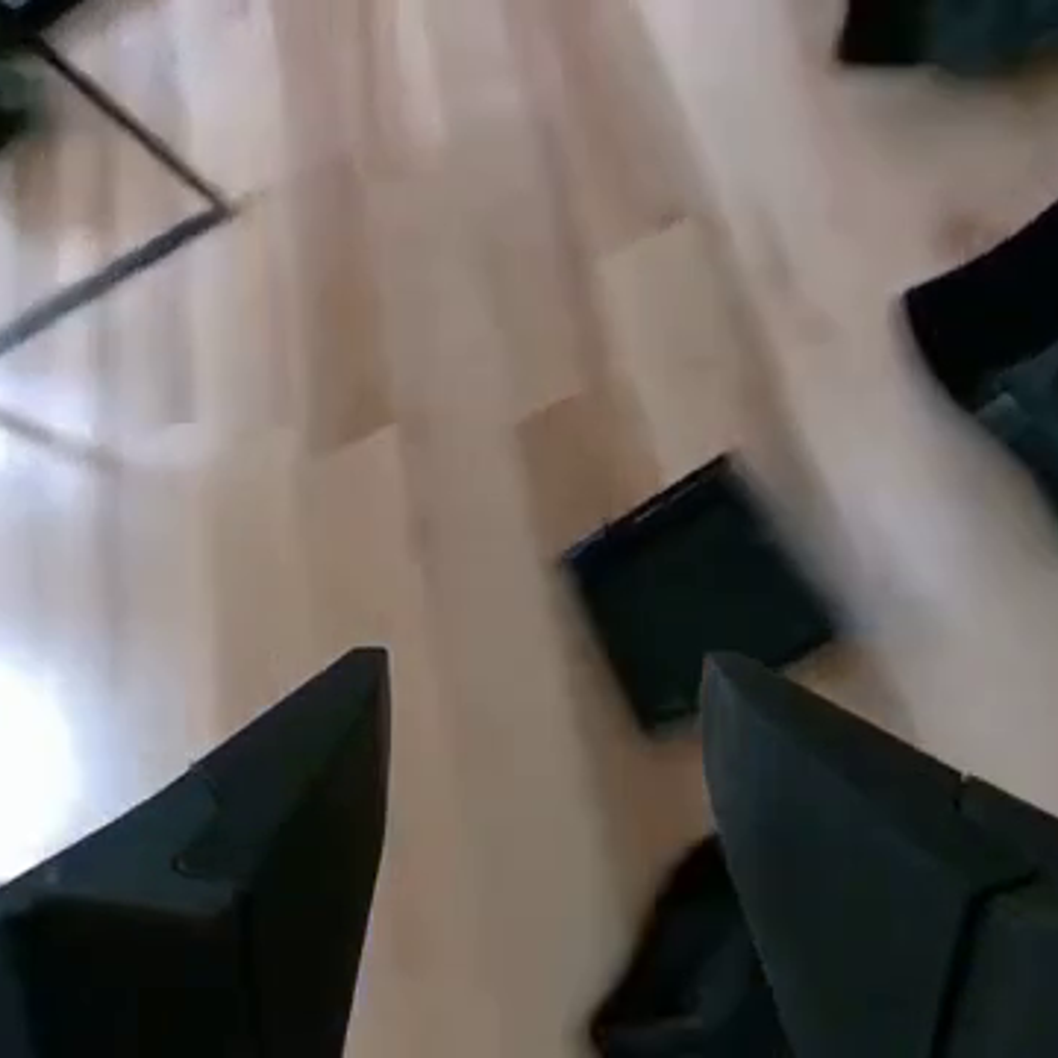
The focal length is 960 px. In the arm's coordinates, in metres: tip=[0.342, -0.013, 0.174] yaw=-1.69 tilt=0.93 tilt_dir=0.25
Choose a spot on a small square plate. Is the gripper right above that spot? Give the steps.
Small square plate: at (695, 589)
Where the gripper would land: (811, 896)
Offset right in the picture ≈ -0.018 m
Offset up in the picture ≈ 0.088 m
Picture right, in the arm's axes = (cos(yaw), sin(yaw)) = (cos(-1.69), sin(-1.69)) = (-0.119, -0.993)
Picture up, in the arm's axes = (-sin(yaw), cos(yaw)) = (0.993, -0.119)
Move = offset right × picture right + offset up × picture up = -0.018 × (-0.119, -0.993) + 0.088 × (0.993, -0.119) = (0.090, 0.007) m
Goal = tip + move = (0.342, -0.013) + (0.090, 0.007) = (0.432, -0.006) m
Distance to move = √(0.090² + 0.007²) = 0.090 m
Lined up (within 0.02 m)? 0.090 ≥ 0.02, so no
